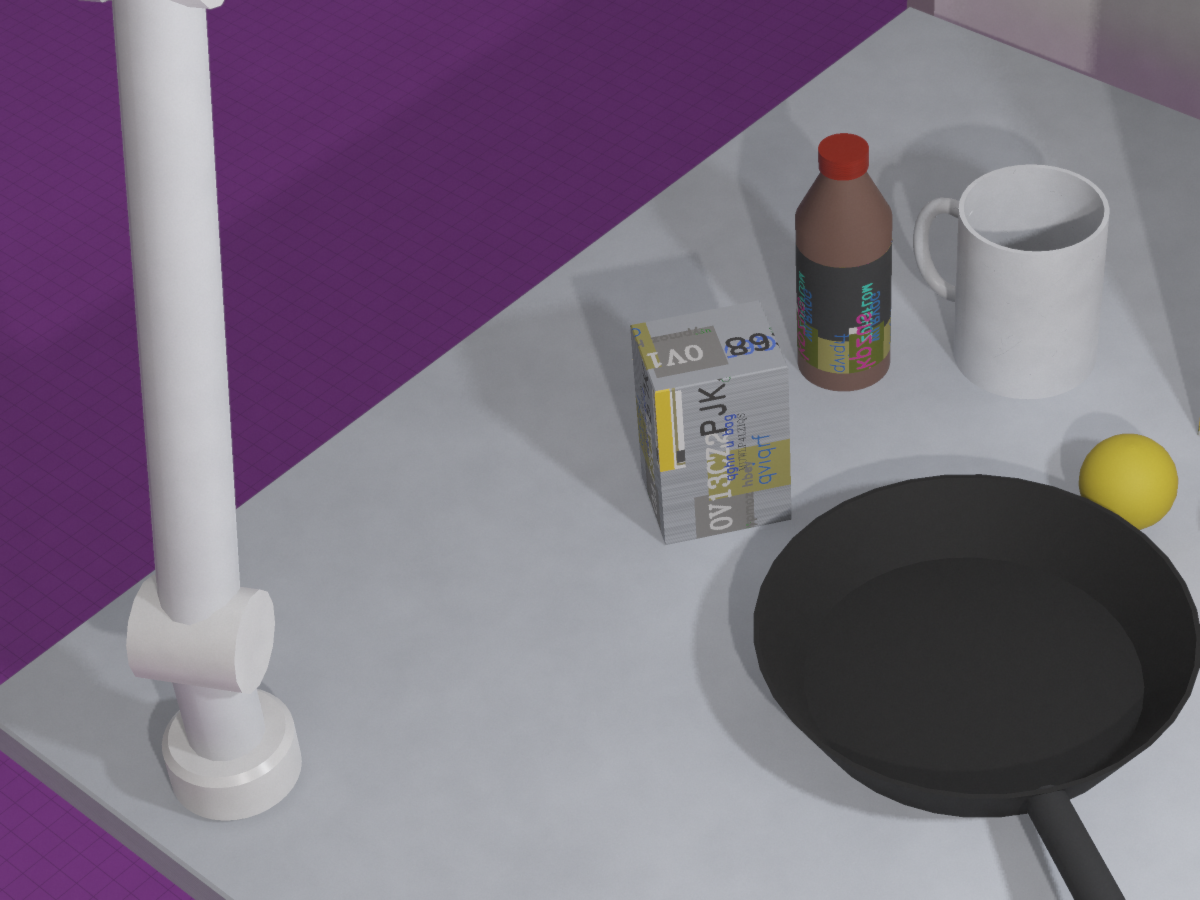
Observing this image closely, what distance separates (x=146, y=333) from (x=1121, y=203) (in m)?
0.757

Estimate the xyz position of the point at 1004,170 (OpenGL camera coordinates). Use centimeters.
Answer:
(24.9, 17.2, -151.6)

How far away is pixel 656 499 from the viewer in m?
1.455

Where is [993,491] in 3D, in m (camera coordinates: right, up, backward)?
(0.226, -0.024, -1.416)

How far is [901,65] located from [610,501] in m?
0.497

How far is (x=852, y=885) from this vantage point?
1265mm

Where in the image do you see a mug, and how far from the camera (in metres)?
(1019, 294), 1.476 metres

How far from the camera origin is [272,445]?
2.809 meters

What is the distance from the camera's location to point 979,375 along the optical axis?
5.035 feet

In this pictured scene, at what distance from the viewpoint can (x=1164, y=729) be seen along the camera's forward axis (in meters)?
1.269

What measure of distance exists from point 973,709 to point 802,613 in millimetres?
111

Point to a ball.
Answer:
(1130,478)

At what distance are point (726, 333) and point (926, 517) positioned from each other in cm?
15.8

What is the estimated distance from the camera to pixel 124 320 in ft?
9.829

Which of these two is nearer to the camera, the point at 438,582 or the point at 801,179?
the point at 438,582

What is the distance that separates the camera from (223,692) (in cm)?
127.7

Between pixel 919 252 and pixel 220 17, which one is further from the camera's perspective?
pixel 220 17

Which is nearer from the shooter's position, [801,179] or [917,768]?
[917,768]

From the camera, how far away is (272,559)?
147.1 centimetres
